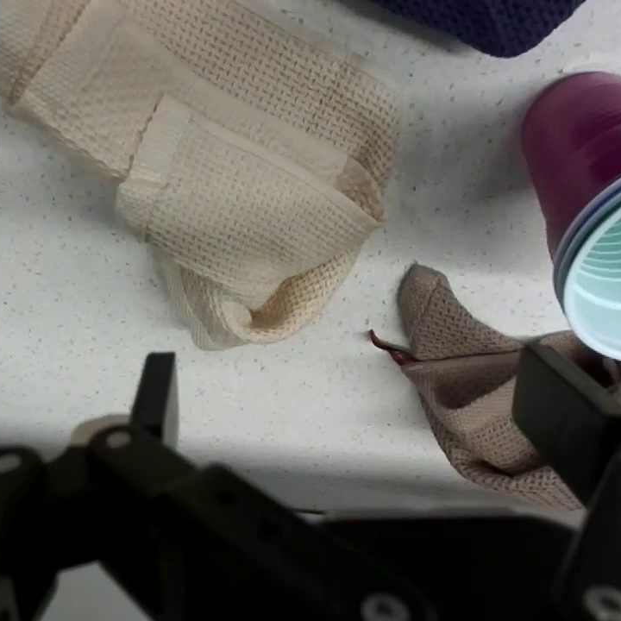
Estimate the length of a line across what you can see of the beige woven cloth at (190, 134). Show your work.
Actual span ≈ 12.4 cm
Edge pixels: (117, 194), (311, 38)
Span in pixels = √((311 − 117)² + (194 − 38)²) = 249 px
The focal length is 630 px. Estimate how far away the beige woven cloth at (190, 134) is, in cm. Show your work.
Distance from the camera = focal length × actual span / span in pixels = 630 × 12.4 / 249 = 31.4 cm
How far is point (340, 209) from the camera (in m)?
0.338
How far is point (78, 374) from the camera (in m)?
0.485
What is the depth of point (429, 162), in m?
0.350
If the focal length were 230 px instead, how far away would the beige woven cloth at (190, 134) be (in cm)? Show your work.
Distance from the camera = focal length × actual span / span in pixels = 230 × 12.4 / 249 = 11.5 cm
